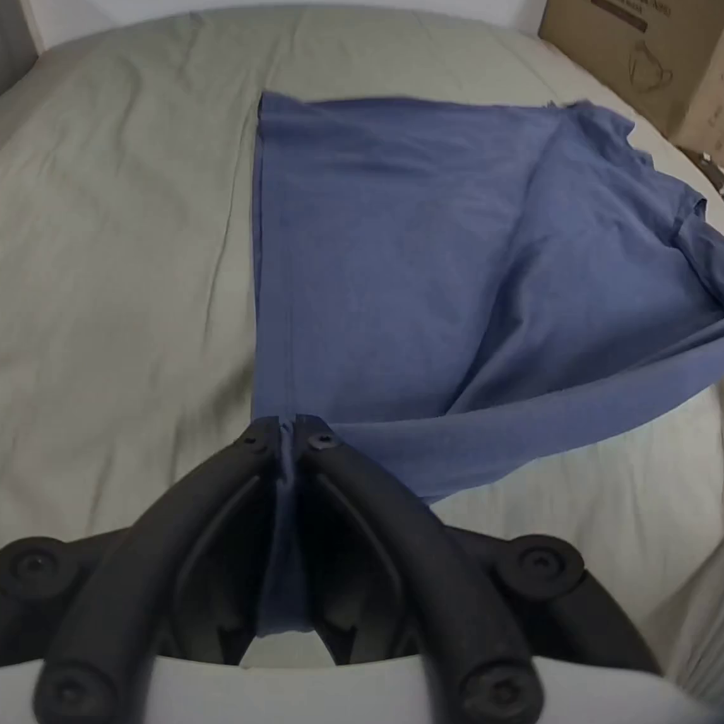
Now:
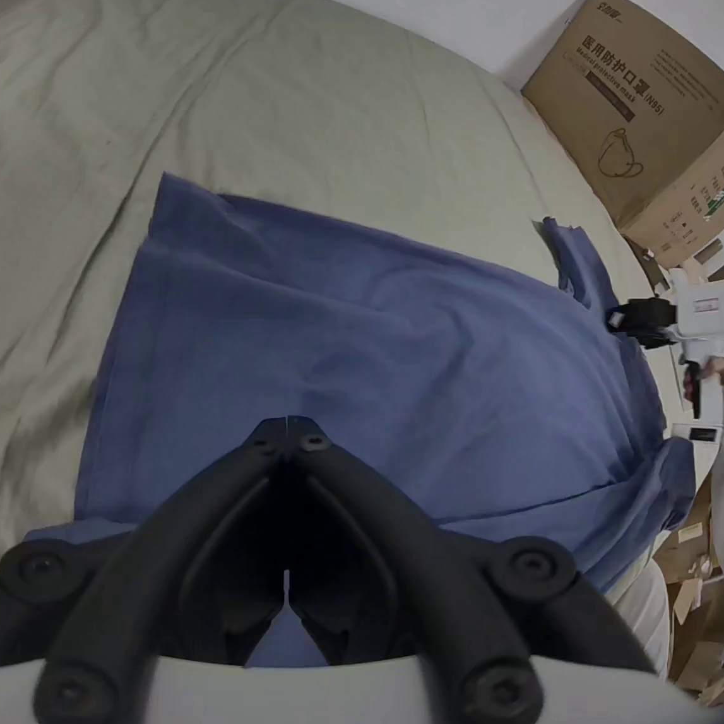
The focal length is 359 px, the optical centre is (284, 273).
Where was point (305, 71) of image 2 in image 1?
[340, 75]
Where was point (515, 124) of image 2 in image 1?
[541, 68]
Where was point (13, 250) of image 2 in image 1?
[142, 278]
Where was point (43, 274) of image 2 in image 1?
[177, 291]
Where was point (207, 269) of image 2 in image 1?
[317, 254]
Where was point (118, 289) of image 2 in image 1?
[246, 287]
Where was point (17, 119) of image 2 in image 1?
[105, 177]
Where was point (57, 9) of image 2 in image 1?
[98, 81]
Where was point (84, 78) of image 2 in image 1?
[153, 131]
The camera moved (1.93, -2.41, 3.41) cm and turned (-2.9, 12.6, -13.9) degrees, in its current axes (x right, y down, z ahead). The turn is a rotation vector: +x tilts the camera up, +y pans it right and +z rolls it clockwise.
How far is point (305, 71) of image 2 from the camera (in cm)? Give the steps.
Match in image 1: (340, 75)
Lens distortion: too large to triangulate
Depth ≈ 41.1 cm
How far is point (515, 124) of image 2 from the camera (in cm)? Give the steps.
Match in image 1: (541, 68)
Lens distortion: too large to triangulate
Depth ≈ 62.4 cm
